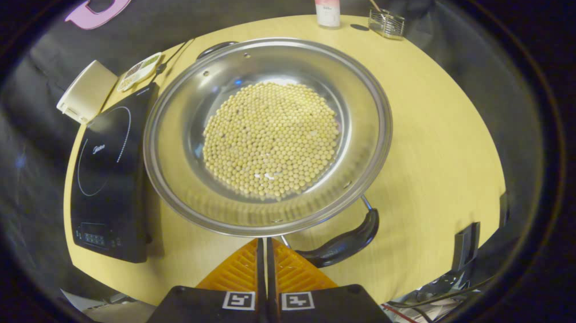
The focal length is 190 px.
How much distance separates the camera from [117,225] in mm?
152

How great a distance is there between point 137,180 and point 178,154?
7.5 centimetres

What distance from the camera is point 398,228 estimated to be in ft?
0.60

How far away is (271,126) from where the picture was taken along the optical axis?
22.7 centimetres

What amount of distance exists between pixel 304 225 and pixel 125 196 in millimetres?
230

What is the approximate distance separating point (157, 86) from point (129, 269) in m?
0.39

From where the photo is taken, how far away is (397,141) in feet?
0.75

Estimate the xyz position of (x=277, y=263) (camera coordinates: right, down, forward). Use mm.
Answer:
(-5, 76, 104)

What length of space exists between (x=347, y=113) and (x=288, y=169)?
106 mm

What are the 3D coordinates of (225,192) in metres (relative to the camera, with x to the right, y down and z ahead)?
(-0.070, 0.039, 0.196)

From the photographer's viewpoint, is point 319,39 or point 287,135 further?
point 319,39

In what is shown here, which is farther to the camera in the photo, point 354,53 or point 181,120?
point 354,53

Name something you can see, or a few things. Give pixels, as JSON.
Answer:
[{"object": "white toaster", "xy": [87, 91]}, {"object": "light wooden table", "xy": [437, 129]}, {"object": "glass holder", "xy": [386, 23]}, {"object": "flat black induction cooktop", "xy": [106, 177]}]

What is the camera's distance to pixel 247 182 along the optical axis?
0.671 feet

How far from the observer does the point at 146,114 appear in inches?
8.70

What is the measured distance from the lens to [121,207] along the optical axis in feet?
0.54

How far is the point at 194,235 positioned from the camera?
19.8 cm
